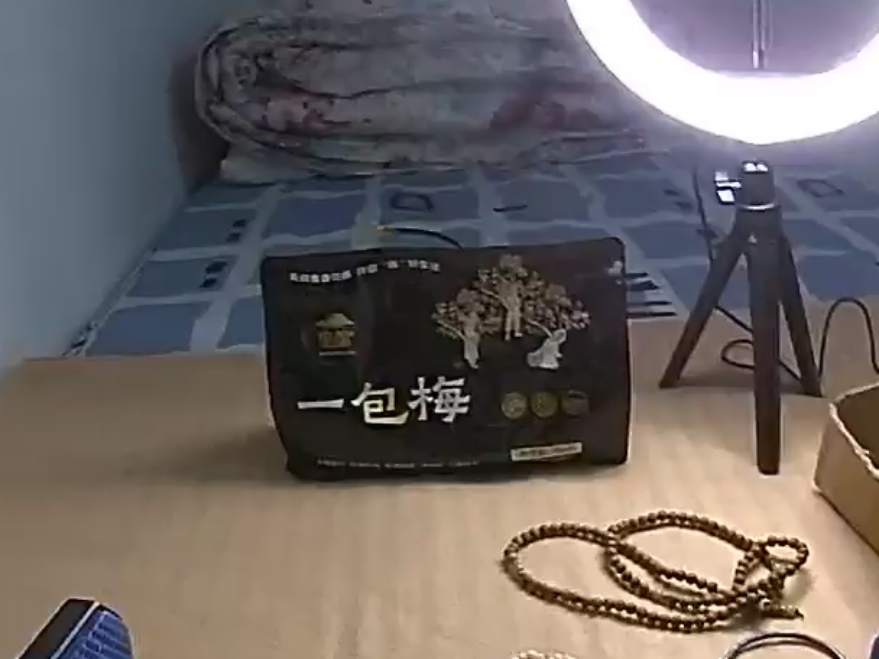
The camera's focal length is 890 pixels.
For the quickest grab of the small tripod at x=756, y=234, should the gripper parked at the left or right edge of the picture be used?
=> right
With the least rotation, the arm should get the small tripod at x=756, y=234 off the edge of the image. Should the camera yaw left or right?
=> left
